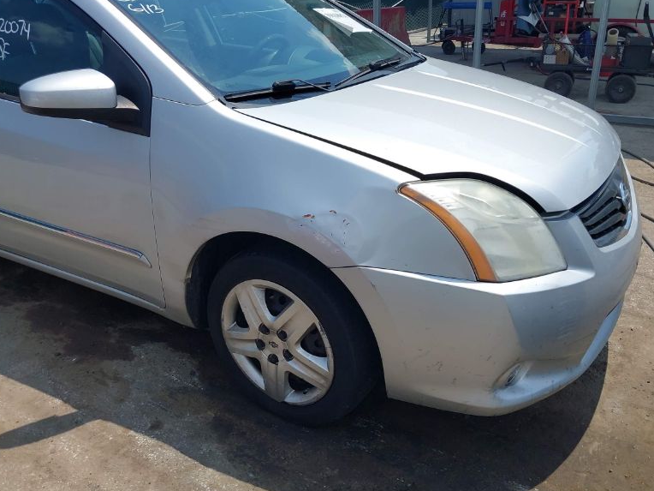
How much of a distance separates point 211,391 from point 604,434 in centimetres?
155

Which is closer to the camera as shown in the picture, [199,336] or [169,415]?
[169,415]

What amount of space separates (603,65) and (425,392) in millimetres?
7354

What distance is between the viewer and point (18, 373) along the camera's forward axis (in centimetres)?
281

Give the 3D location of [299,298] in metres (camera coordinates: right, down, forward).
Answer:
(-0.09, 0.18, 2.17)

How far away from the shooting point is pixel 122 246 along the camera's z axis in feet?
8.27

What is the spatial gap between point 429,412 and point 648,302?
58.7 inches

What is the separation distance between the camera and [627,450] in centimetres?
234

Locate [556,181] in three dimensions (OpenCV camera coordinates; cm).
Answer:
(75, -21, 210)

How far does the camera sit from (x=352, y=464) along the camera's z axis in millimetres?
2291

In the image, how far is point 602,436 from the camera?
2.41 meters

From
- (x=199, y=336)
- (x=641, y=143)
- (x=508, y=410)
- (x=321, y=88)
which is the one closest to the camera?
(x=508, y=410)

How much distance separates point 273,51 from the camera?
8.89ft

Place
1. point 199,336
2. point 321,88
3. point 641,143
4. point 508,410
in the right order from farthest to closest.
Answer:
point 641,143 > point 199,336 > point 321,88 > point 508,410

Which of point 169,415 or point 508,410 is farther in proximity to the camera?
point 169,415

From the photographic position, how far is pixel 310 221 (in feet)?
6.62

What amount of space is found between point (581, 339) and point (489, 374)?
339 millimetres

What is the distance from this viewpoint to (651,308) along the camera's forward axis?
325cm

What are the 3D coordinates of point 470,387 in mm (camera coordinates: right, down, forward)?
(453, 449, 2036)

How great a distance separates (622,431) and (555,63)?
275 inches

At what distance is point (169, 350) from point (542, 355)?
5.55 ft

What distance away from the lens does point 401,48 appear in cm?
340

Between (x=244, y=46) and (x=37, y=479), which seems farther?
(x=244, y=46)
